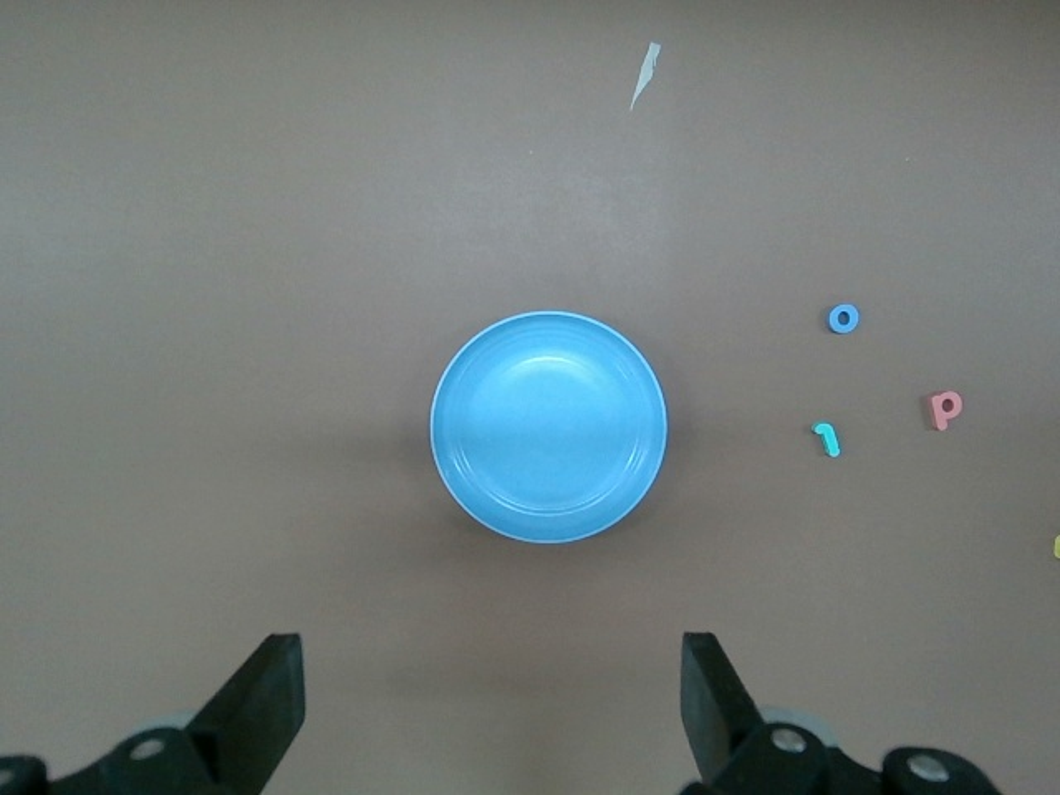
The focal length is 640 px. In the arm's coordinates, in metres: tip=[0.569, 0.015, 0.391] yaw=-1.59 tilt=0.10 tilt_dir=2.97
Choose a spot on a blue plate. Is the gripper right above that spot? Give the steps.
Blue plate: pixel (550, 409)
Going straight down, the gripper lands at: (530, 393)
Error right in the picture ~ 0.017 m
Error up in the picture ~ -0.015 m
Picture right, in the arm's axes = (cos(yaw), sin(yaw)) = (cos(-1.59), sin(-1.59)) = (-0.019, -1.000)
Picture up, in the arm's axes = (-sin(yaw), cos(yaw)) = (1.000, -0.019)
Move = error right * picture right + error up * picture up = 0.017 * (-0.019, -1.000) + (-0.015) * (1.000, -0.019) = (-0.015, -0.017) m
New position = tip + move = (0.569, 0.015) + (-0.015, -0.017) = (0.554, -0.002) m
Length of the move = sqrt((-0.015)**2 + (-0.017)**2) = 0.023 m
Lined up (within 0.02 m)? 0.023 >= 0.02, so no
